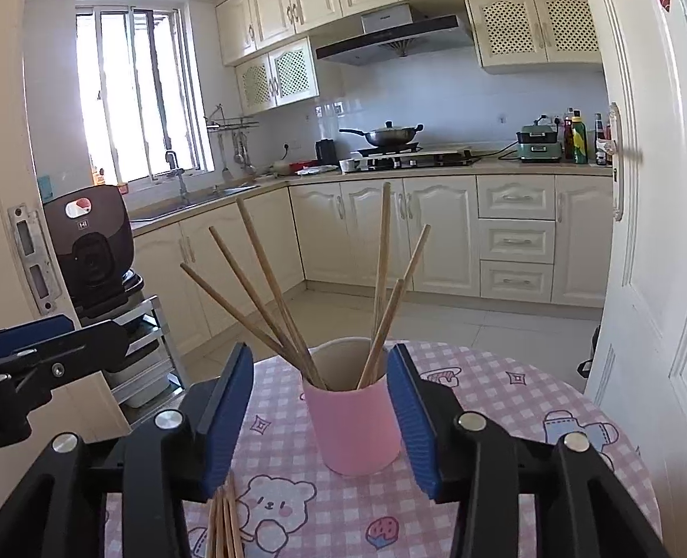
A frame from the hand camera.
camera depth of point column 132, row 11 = 166.4 centimetres.
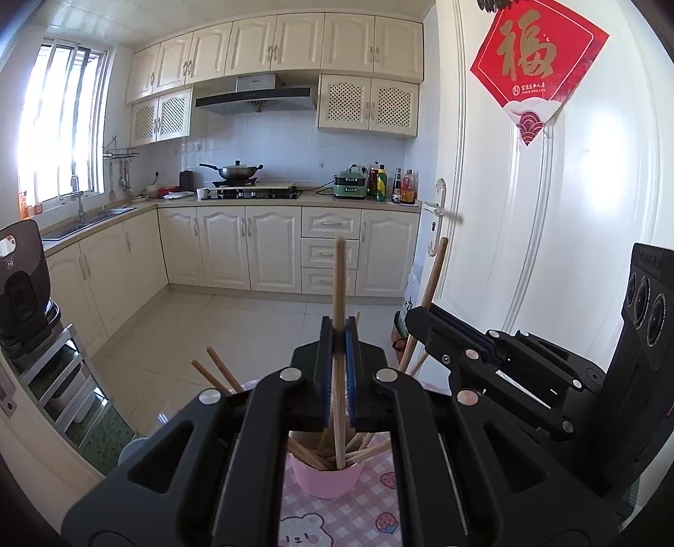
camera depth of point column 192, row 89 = 155.1 centimetres.
